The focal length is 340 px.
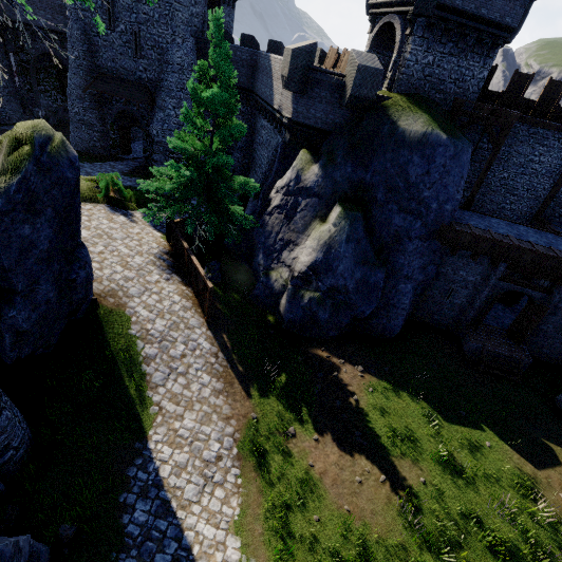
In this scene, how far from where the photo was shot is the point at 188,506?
9.81 m

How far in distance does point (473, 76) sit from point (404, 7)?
5.00 meters

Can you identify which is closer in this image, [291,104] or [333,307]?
[333,307]

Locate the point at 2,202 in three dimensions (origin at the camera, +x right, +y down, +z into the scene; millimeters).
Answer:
(-5155, -1454, 6332)

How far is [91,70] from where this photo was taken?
28034 mm

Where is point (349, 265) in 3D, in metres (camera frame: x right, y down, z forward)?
(3.22, -0.71, 15.90)

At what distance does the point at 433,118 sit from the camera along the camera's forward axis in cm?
1600

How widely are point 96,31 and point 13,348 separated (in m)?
28.9

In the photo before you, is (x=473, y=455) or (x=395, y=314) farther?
(x=395, y=314)

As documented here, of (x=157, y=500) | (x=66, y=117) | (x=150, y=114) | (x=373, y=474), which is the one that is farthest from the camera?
(x=66, y=117)

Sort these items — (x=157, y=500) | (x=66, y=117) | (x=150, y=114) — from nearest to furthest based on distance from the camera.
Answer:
(x=157, y=500), (x=150, y=114), (x=66, y=117)

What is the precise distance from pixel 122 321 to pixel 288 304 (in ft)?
24.8

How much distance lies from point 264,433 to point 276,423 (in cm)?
74

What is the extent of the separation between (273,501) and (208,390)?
425 cm

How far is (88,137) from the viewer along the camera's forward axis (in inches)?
1192

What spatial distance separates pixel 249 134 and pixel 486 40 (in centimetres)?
1696

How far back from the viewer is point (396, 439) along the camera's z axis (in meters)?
12.7

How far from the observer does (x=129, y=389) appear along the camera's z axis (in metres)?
11.9

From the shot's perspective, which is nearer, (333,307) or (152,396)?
(152,396)

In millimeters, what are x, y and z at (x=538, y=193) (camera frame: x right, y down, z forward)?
(15896, -5369, 20773)

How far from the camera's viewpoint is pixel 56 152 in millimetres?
7571

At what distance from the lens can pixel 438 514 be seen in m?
10.7

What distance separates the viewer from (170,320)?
14.0 m
